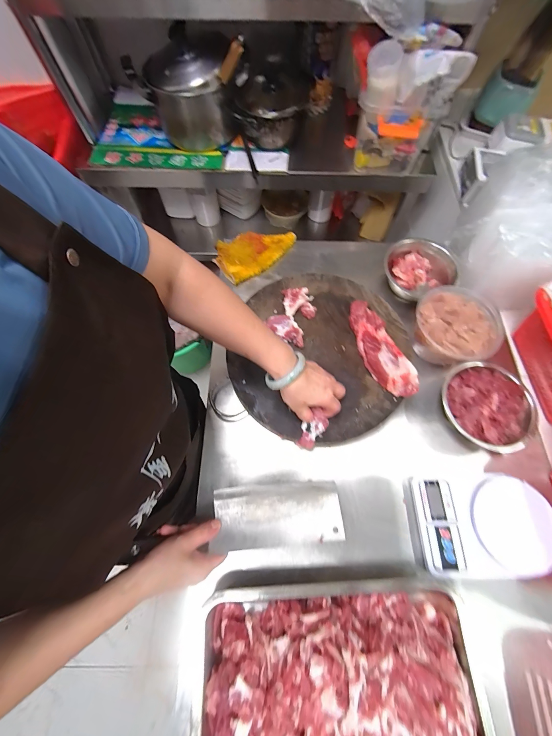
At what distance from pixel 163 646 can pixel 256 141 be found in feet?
5.60

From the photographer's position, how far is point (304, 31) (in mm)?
699

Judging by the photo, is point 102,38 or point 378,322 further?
point 102,38

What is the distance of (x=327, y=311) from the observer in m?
0.55

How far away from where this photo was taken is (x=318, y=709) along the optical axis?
0.985 ft

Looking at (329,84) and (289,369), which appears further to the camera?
(329,84)

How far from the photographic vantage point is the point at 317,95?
784 millimetres

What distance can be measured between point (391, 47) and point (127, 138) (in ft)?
2.24

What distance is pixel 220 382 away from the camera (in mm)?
515

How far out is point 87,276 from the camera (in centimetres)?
21.4

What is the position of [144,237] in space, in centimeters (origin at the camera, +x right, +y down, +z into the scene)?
(-13.7, -13.5, 29.4)

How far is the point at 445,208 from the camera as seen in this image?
80.8 centimetres

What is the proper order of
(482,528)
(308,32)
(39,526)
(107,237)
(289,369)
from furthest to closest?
1. (308,32)
2. (482,528)
3. (289,369)
4. (107,237)
5. (39,526)

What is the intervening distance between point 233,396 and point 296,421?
13.3 cm

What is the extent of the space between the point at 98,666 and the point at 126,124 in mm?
1757

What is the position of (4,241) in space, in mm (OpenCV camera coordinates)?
(-167, -78, 174)

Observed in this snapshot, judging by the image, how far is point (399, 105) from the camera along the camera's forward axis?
24.22 inches

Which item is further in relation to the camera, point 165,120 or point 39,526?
point 165,120

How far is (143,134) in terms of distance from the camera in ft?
2.62

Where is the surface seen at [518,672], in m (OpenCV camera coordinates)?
(0.356, 0.447, 0.415)

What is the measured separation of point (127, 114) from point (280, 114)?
0.48 m

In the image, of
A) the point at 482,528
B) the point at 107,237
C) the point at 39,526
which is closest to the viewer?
the point at 39,526

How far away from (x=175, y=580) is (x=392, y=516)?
336 mm
